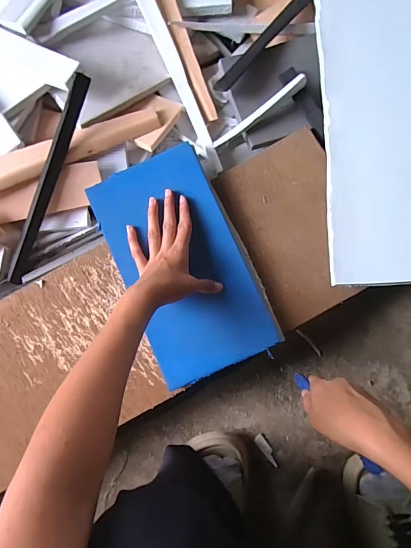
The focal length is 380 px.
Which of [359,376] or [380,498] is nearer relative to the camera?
[380,498]

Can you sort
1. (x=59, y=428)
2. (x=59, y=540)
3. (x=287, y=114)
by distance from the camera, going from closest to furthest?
(x=59, y=540)
(x=59, y=428)
(x=287, y=114)

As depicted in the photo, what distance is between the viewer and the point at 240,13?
1.915ft

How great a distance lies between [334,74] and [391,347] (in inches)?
15.10

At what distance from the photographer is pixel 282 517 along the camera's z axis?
20.81 inches

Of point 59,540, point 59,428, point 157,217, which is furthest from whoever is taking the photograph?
point 157,217

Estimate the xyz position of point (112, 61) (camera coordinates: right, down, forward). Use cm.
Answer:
(-13.6, -30.8, 56.3)

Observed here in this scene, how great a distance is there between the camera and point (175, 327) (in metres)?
0.477

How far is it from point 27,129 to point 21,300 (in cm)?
24.5

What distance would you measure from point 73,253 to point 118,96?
22.9 centimetres

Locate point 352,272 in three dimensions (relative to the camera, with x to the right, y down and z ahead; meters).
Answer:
(0.175, -0.001, 0.466)

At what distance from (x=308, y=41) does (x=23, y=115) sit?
40.9 cm

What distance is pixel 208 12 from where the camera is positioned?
568 mm

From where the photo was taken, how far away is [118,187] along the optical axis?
1.618 ft

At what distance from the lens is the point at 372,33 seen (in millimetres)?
533

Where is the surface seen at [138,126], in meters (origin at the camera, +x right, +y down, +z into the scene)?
(-0.091, -0.199, 0.521)

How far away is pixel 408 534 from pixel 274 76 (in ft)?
2.010

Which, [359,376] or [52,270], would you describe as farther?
[359,376]

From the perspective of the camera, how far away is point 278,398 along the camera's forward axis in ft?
1.832

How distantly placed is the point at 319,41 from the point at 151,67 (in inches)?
9.17

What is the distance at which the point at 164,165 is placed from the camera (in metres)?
0.502

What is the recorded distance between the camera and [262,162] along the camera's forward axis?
52.6 cm

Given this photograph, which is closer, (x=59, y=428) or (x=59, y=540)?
(x=59, y=540)
